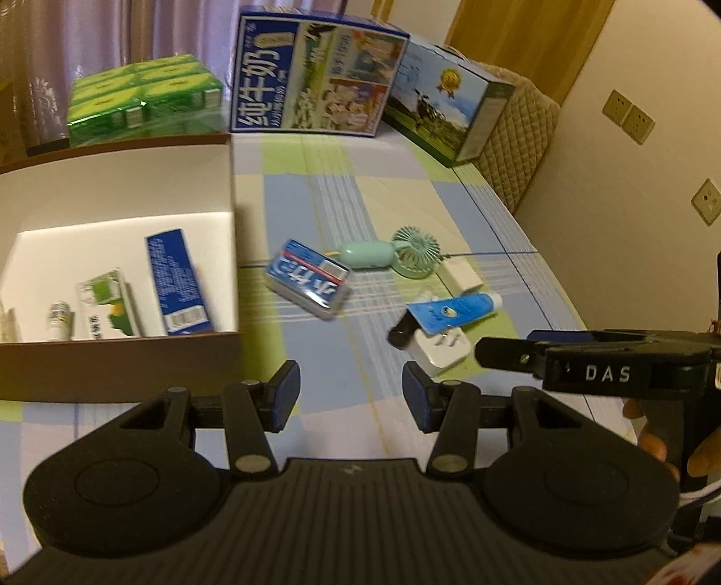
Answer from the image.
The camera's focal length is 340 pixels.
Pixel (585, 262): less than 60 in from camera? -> yes
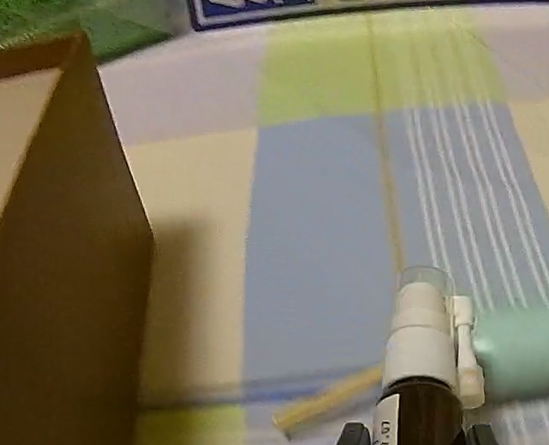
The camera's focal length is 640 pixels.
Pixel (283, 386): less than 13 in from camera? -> yes
